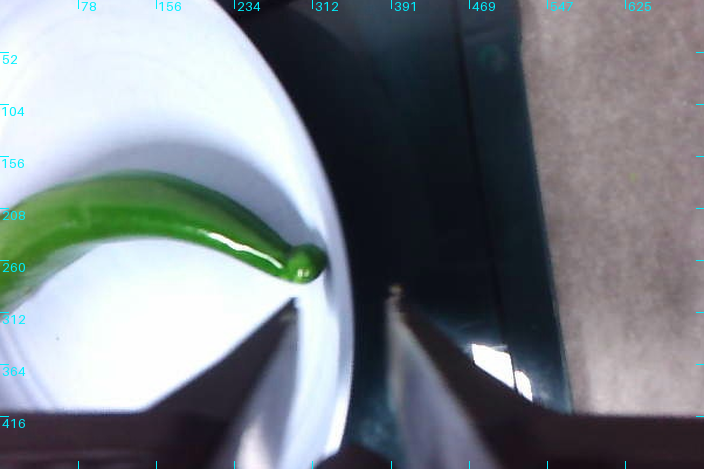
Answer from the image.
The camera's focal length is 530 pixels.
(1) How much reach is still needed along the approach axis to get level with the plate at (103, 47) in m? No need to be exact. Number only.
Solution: 0.05
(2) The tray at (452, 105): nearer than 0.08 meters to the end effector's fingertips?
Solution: yes
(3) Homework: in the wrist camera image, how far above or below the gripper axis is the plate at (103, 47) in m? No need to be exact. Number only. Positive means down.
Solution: -0.06
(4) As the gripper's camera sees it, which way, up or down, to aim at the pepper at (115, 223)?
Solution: up
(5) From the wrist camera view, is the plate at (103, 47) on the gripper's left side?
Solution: yes
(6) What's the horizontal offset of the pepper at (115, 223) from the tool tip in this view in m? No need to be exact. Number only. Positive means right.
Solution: -0.06
